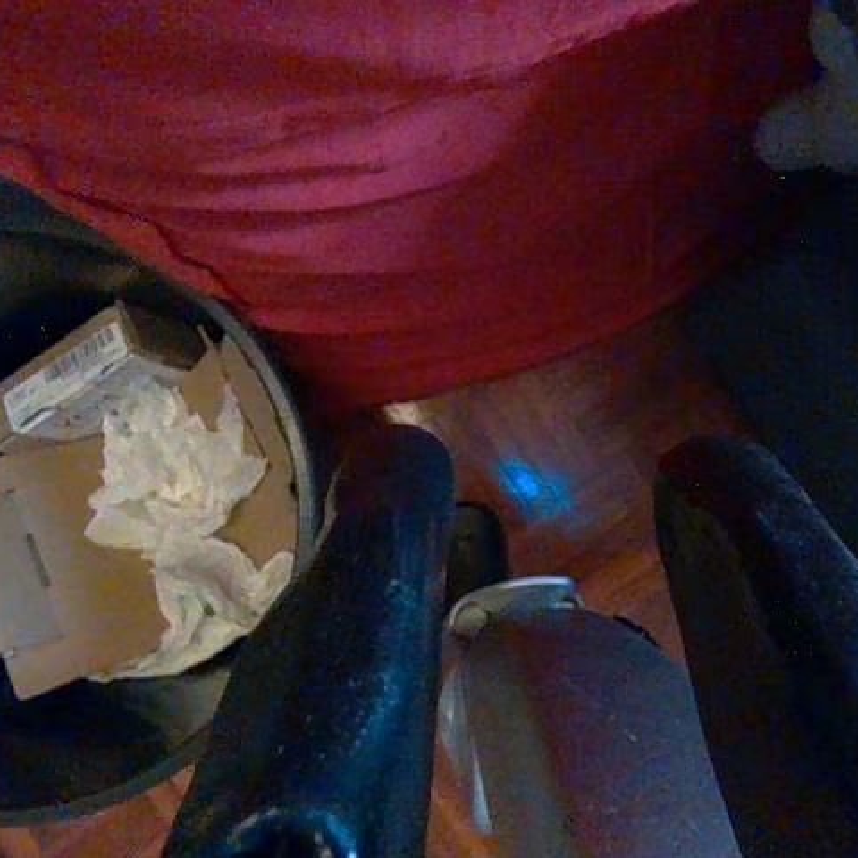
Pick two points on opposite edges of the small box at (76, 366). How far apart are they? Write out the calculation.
True span: about 5.2 cm
Opposite edges: (61, 342), (105, 409)
Span in pixels = sqrt((105 - 61)^2 + (409 - 342)^2) = 80 px
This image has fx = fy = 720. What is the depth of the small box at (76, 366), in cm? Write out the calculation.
Depth = focal length * true span / span in pixels = 720 * 5.2 / 80 = 46.8 cm
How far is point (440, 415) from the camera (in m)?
0.635
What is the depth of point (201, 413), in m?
0.501
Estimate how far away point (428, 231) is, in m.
0.311
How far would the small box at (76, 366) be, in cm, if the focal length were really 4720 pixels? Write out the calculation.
Depth = focal length * true span / span in pixels = 4720 * 5.2 / 80 = 306.8 cm
